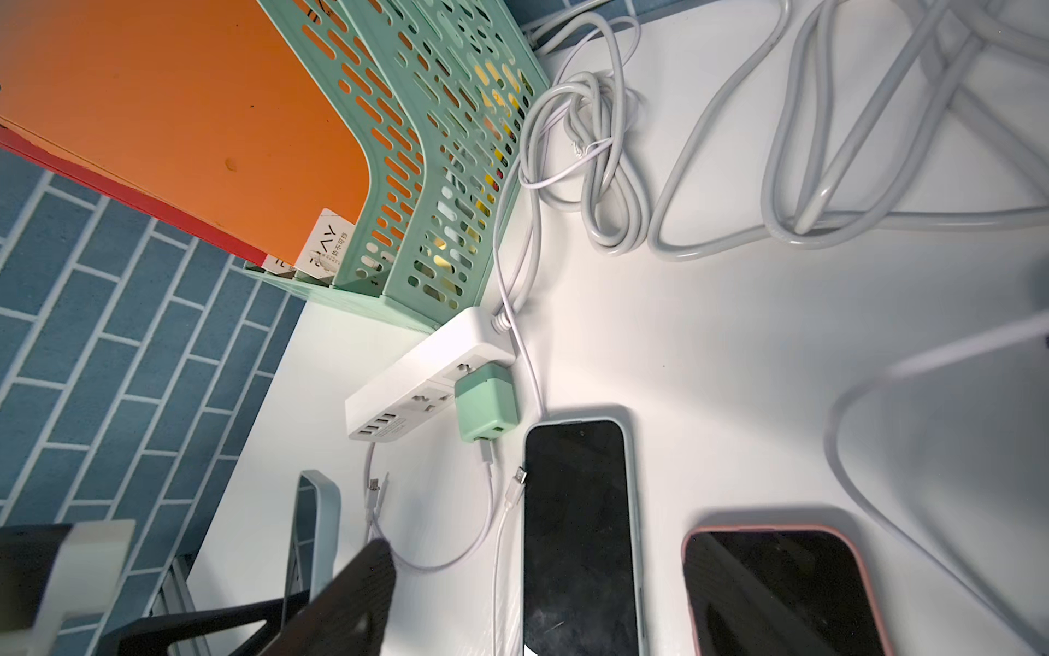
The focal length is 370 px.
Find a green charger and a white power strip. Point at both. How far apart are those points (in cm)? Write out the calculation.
Green charger: at (486, 402), depth: about 25.8 cm
White power strip: at (410, 392), depth: about 28.5 cm
Offset across the image: about 6.2 cm
Depth offset = 28.5 - 25.8 = 2.7 cm
Total distance = sqrt(offset across the image^2 + depth offset^2) = sqrt(6.2^2 + 2.7^2) = 6.8 cm
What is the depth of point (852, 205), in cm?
19.8
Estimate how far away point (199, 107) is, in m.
0.272
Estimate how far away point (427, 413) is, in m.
0.317
